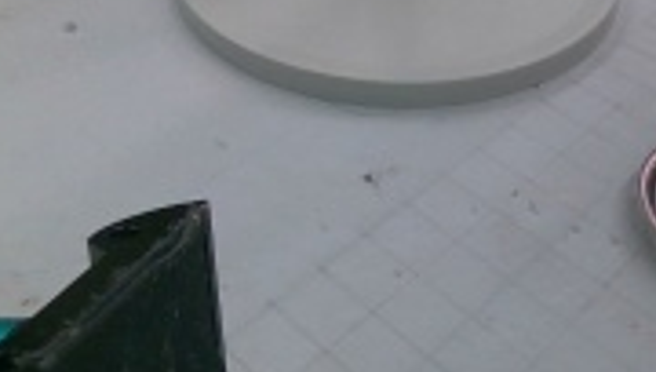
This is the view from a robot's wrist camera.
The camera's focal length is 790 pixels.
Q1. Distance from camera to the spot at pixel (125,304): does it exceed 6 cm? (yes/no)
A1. yes

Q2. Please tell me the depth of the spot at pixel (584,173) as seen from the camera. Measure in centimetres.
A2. Close to 28.0 cm.

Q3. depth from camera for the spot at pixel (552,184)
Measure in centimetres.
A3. That's 27.8 cm.

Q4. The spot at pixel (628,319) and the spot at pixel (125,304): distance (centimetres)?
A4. 19.4 cm or so.

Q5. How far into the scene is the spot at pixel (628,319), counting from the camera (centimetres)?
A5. Close to 23.6 cm.

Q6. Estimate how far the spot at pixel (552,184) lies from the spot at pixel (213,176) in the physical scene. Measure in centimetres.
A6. The distance is about 12.0 cm.

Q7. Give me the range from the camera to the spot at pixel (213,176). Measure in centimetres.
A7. Roughly 29.0 cm from the viewpoint.

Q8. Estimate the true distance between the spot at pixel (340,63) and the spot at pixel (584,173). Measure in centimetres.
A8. Straight line: 10.4 cm.

